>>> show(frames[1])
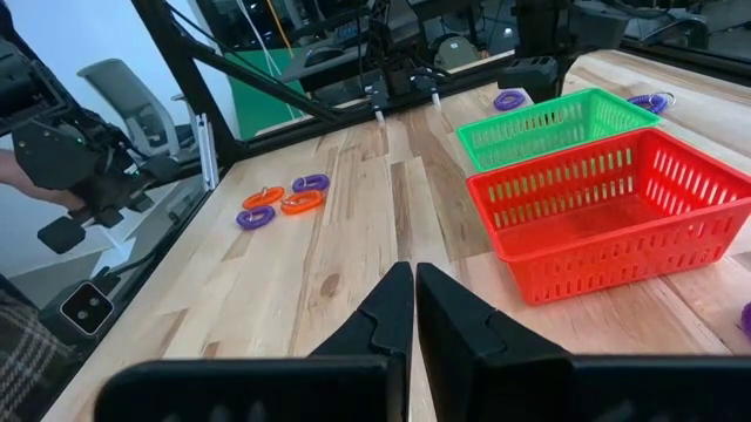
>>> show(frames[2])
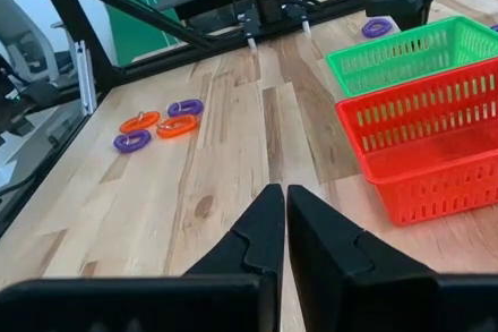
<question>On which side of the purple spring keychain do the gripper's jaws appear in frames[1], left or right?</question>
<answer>right</answer>
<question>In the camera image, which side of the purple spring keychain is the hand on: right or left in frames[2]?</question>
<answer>right</answer>
